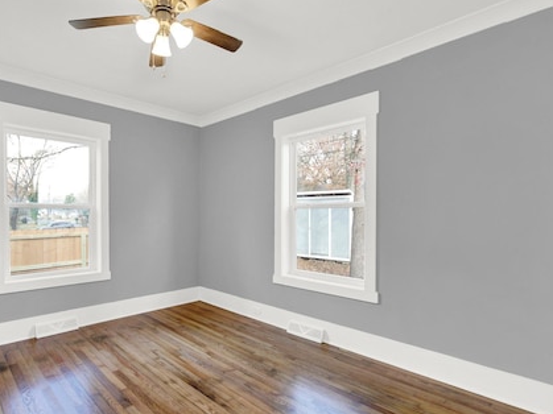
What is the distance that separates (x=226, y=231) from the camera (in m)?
4.50

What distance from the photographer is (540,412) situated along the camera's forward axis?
7.99 ft

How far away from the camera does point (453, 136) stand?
2824 millimetres

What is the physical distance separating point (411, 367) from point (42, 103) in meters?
4.31

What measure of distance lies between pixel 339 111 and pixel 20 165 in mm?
3331

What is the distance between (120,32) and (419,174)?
2668 millimetres

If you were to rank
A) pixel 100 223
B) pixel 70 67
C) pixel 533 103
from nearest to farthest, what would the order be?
pixel 533 103, pixel 70 67, pixel 100 223

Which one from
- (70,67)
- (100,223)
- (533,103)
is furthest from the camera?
(100,223)

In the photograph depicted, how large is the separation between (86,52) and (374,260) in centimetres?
317

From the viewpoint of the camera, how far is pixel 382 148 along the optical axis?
3.17 meters

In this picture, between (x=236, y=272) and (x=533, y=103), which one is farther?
(x=236, y=272)

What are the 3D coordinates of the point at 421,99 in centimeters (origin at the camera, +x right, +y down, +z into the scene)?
(114, -87, 297)

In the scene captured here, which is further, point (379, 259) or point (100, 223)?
point (100, 223)

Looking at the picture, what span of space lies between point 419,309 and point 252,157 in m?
2.43

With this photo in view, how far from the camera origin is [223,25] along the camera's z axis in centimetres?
257

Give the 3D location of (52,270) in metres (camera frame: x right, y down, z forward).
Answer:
(-2.53, 0.72, 3.39)

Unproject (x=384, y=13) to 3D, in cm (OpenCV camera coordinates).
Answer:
(74, -139, 260)

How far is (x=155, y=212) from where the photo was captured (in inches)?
169

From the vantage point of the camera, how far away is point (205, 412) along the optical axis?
2117mm

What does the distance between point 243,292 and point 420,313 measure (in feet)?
6.81

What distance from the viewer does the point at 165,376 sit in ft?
8.29

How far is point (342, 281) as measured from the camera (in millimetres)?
3533
